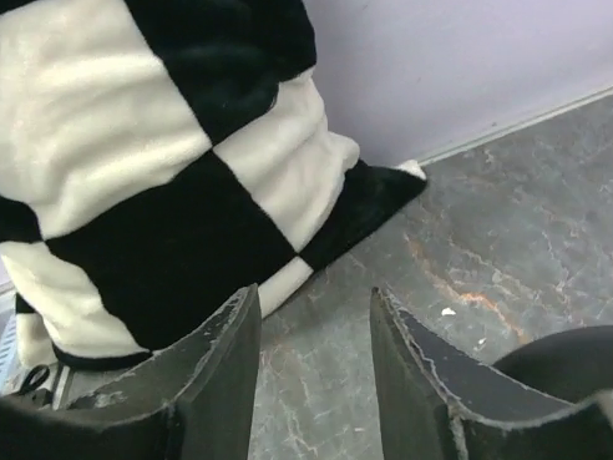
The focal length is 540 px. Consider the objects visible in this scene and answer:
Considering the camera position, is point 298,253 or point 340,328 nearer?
point 340,328

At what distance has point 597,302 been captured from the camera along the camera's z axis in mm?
373

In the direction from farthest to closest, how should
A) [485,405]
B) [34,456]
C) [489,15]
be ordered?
[489,15] → [485,405] → [34,456]

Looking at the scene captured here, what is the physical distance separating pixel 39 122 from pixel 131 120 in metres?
0.059

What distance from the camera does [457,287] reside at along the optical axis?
1.418 ft

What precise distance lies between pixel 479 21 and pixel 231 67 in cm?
28.9

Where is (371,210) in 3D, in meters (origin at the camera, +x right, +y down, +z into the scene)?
(0.063, -0.019, 0.515)

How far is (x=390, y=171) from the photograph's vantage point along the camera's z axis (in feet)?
1.725

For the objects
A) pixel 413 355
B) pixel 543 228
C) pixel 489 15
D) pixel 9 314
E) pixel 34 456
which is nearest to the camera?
pixel 34 456

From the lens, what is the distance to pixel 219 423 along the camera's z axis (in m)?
0.088

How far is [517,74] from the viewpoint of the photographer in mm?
583

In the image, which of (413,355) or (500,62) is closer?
(413,355)

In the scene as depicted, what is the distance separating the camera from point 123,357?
1.667 feet

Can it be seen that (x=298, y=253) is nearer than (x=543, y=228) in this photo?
No

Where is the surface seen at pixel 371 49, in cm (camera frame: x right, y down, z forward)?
(6.8, -18.7, 55.9)

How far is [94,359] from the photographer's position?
0.517 metres

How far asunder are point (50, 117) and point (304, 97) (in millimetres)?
212

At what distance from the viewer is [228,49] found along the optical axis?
394 millimetres

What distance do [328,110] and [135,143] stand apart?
27.5 centimetres

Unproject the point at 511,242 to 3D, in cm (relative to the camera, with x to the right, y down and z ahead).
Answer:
(17.0, 1.0, 44.0)

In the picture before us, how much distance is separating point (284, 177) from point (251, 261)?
0.254 feet

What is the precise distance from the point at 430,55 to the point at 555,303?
0.303 metres

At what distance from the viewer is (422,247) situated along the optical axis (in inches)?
18.83
